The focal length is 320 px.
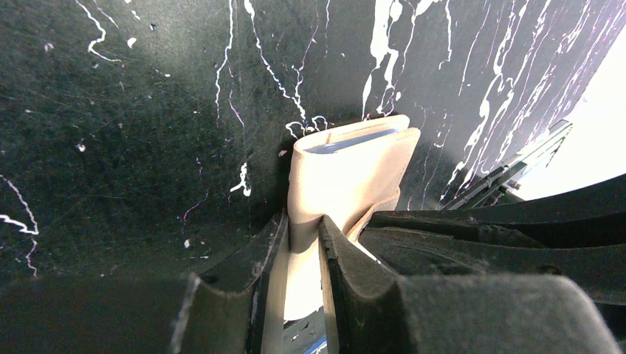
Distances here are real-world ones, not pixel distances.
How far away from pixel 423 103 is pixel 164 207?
14.8cm

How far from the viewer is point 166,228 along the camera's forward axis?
110mm

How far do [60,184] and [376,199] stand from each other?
0.436 feet

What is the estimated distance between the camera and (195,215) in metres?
0.12

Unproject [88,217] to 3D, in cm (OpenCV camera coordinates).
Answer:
(-6.3, 1.1, 9.0)

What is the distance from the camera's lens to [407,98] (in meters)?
0.17

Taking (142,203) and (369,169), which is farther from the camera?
(369,169)

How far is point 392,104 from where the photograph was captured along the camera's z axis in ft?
0.53

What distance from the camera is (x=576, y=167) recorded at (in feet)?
1.88

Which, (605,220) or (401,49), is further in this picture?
(401,49)

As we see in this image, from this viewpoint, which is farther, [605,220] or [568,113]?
[568,113]

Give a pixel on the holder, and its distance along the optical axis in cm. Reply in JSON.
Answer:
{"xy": [348, 172], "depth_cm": 13.8}

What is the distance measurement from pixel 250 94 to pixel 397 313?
0.09 meters

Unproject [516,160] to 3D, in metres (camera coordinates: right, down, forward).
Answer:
(0.285, -0.027, 0.431)

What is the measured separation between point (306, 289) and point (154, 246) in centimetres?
9.0

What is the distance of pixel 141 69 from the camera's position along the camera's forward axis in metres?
0.08

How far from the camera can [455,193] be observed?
1.051 ft

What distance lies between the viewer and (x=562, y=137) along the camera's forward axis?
21.87 inches
